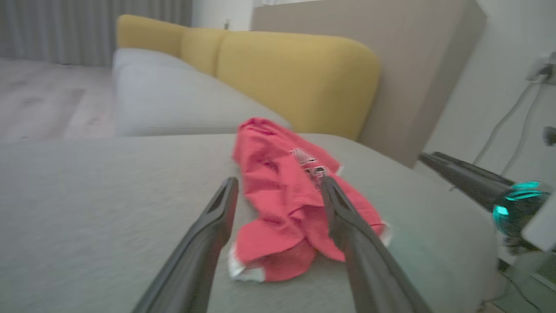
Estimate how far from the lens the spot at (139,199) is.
The depth is 228 mm.
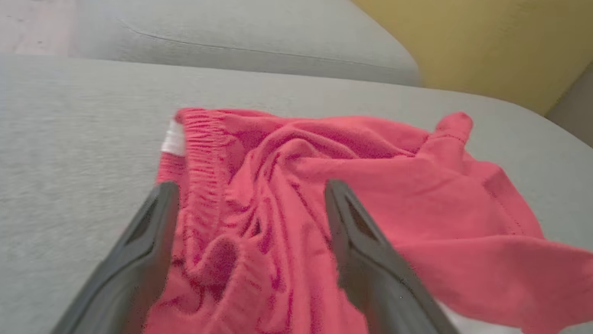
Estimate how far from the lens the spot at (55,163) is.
The depth is 183 mm.
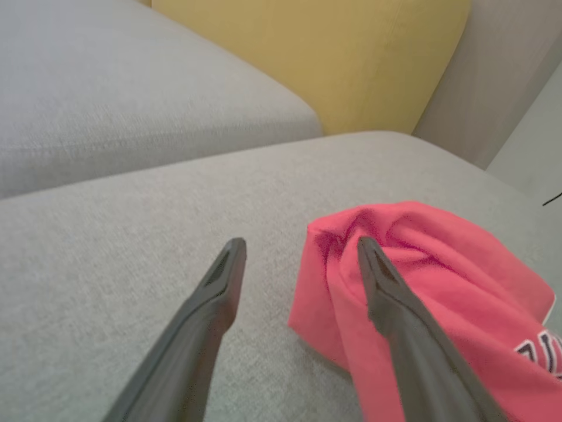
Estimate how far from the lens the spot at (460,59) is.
The depth is 678 mm.
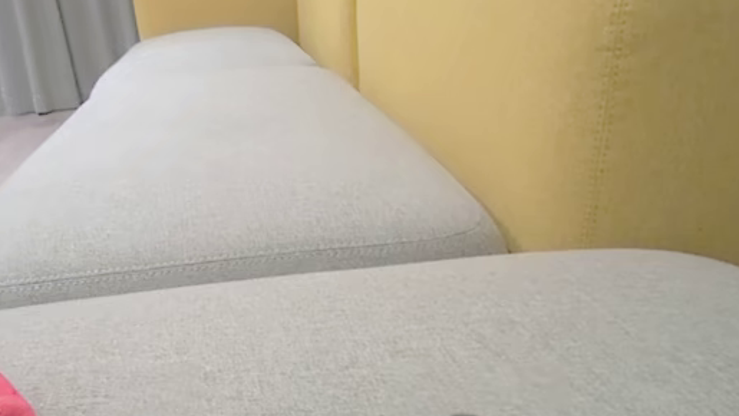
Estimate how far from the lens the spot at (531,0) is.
The depth is 703 mm.
